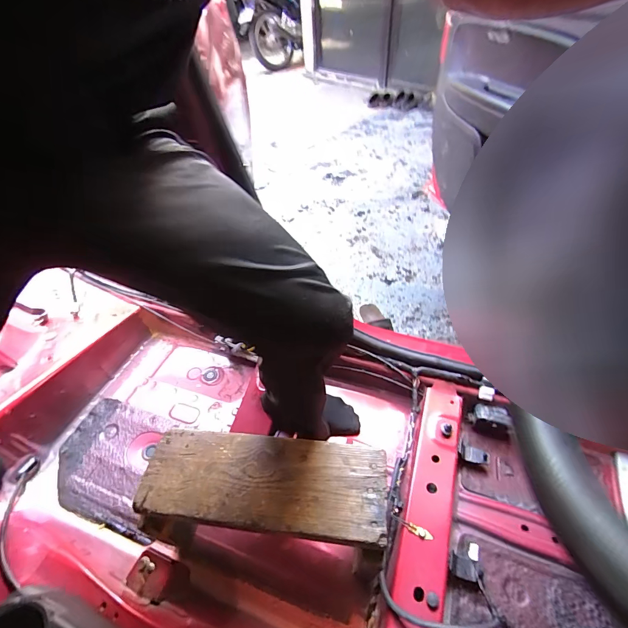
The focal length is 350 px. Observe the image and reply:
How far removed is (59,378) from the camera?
0.814 meters

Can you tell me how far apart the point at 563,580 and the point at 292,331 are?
65.3 cm

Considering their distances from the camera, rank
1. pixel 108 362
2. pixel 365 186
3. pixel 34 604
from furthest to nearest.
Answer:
1. pixel 365 186
2. pixel 108 362
3. pixel 34 604

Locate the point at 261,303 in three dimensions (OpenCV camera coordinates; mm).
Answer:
(-58, -12, 386)

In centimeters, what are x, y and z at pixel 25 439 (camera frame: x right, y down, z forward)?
(-61.2, 26.6, 73.9)

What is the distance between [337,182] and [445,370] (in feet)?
5.169

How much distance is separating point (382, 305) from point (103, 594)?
1142 mm

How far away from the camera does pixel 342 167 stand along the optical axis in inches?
84.96

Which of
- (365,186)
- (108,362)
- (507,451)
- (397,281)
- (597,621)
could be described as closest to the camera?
(597,621)

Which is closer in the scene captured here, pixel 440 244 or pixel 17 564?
pixel 17 564

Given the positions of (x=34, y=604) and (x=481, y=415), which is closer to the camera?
(x=34, y=604)

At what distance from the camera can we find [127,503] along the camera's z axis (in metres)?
0.719

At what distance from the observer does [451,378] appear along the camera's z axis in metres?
0.773

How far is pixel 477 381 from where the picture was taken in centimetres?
75.4

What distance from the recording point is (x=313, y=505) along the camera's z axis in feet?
1.742

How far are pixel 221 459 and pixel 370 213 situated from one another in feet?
4.979

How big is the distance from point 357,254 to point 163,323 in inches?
36.27

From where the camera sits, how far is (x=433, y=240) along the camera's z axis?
5.318 ft

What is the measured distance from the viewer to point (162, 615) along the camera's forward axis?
0.513 metres

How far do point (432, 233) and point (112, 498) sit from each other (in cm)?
155.7

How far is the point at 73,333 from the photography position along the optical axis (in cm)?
88.8

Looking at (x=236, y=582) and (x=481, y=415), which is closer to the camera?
(x=236, y=582)

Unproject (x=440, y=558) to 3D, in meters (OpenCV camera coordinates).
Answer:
(0.205, 0.397, 0.567)
